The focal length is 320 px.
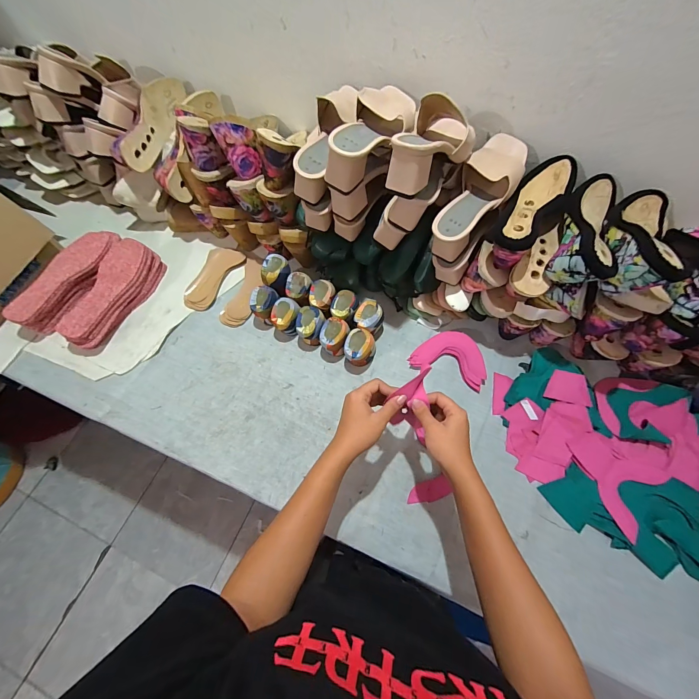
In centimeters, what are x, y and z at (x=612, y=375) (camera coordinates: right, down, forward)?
(50.3, 4.9, 61.9)

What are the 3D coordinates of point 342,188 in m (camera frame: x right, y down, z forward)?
(-0.010, -0.231, 0.466)

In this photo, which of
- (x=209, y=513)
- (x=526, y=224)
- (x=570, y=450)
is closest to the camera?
(x=526, y=224)

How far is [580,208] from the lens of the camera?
511mm

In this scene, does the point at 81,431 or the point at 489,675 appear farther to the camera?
the point at 81,431

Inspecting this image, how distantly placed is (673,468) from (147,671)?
0.738 m

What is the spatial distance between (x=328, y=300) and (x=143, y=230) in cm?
53.9

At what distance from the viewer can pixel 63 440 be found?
127.4cm

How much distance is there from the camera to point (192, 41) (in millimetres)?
628

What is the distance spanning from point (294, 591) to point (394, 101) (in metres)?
0.673

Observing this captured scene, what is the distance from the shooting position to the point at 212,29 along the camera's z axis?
59.8 centimetres

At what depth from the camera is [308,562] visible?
0.361 meters

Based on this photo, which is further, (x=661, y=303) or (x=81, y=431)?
(x=81, y=431)

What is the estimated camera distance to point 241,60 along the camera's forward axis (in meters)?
0.622

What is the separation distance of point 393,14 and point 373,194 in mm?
243

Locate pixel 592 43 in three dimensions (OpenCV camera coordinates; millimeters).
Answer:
(314, -395, 418)

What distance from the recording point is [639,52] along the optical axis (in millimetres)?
409

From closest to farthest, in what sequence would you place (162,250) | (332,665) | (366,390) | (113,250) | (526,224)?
1. (332,665)
2. (366,390)
3. (526,224)
4. (113,250)
5. (162,250)

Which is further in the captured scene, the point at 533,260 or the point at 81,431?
the point at 81,431

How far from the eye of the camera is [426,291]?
0.639 meters

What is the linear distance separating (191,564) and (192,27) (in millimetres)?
1450

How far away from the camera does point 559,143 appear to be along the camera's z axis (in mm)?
522

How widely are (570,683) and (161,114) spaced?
1069 millimetres
